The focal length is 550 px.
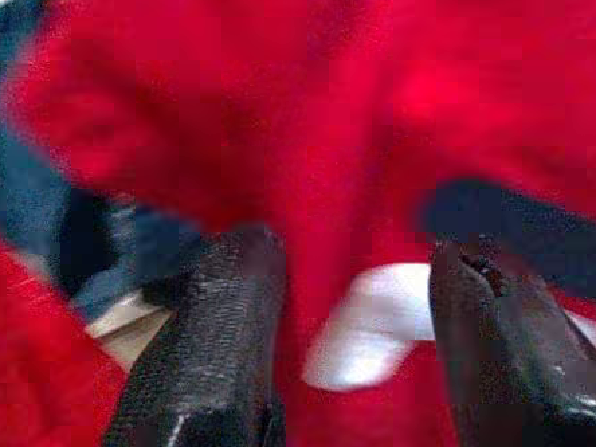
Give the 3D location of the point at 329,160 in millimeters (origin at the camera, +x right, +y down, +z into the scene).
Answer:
(6, -12, 100)

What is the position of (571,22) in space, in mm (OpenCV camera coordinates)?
(47, -35, 92)

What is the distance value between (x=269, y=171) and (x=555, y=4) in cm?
5.8

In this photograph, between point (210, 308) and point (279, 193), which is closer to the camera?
point (210, 308)

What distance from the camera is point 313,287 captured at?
0.366ft

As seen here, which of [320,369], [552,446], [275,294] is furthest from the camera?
[320,369]

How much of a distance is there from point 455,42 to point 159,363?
0.245 feet

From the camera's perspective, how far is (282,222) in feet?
0.348

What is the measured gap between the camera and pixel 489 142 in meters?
0.103

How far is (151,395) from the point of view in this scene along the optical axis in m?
0.061

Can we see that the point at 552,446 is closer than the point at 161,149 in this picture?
Yes

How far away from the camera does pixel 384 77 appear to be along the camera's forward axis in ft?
0.319

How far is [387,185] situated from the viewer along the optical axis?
0.357 ft

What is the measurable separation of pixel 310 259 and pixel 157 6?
0.054m

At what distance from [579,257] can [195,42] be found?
0.089 metres

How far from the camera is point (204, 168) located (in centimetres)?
11.1

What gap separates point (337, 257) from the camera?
0.110 metres

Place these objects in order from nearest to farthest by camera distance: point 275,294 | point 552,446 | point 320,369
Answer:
point 552,446 < point 275,294 < point 320,369

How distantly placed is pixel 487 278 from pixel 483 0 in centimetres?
5.1

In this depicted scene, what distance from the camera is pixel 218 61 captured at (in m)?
0.094

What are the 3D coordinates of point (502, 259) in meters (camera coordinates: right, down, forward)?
(0.031, 0.005, 0.081)

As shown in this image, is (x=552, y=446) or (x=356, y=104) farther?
(x=356, y=104)
